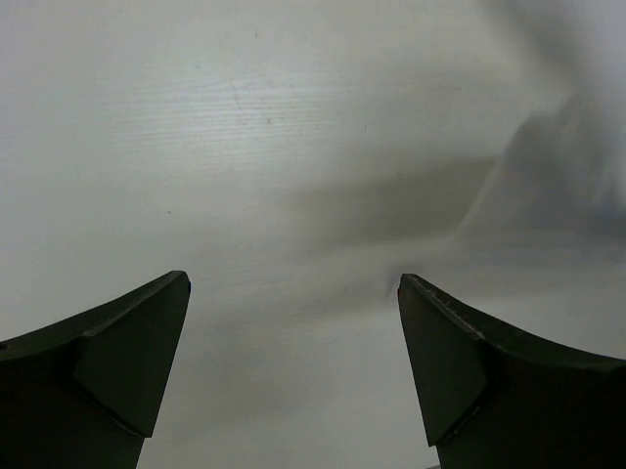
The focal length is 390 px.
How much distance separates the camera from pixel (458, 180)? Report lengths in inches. Roughly 14.8 in from the viewpoint.
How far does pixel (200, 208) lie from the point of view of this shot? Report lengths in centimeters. The depth is 32.5 cm.
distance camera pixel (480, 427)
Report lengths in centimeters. That's 8.0 cm.
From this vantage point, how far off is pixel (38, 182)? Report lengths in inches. About 11.7 in from the camera.
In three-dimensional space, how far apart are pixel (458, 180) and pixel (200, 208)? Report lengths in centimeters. About 24.6 cm apart.
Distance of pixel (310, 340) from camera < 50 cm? yes
